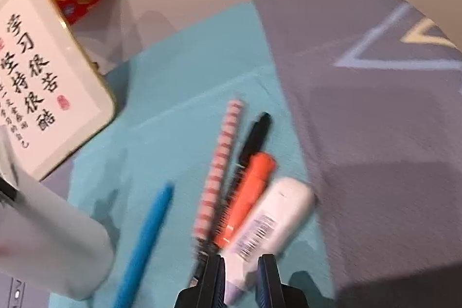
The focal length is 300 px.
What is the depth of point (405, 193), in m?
0.15
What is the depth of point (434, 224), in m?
0.13
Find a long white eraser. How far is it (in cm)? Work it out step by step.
Location: (284, 205)
Edge pixels: (241, 225), (278, 253)
Size in pixels = √((278 − 241)² + (253 − 225)²) = 46 px
Physical size ≈ 2.5 cm
Distance = focal length × physical size ÷ size in pixels = 300 × 2.5 ÷ 46 = 16.3 cm
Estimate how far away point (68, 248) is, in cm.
18.0
